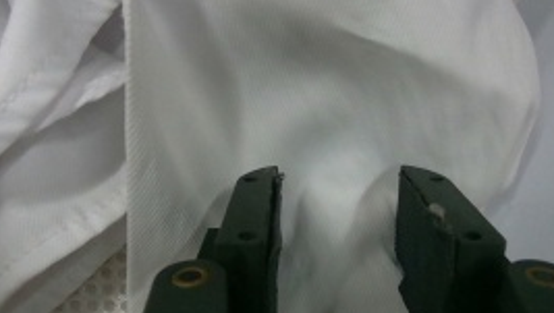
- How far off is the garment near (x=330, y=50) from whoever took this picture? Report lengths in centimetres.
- 11.3 centimetres
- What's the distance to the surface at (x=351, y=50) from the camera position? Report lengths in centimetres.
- 11.1 centimetres
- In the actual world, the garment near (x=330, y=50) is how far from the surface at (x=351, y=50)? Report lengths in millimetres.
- 5 millimetres
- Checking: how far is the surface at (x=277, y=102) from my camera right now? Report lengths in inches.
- 4.7 inches
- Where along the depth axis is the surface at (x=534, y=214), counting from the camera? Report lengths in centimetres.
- 10.2 centimetres
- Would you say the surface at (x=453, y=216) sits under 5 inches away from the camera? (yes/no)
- Yes
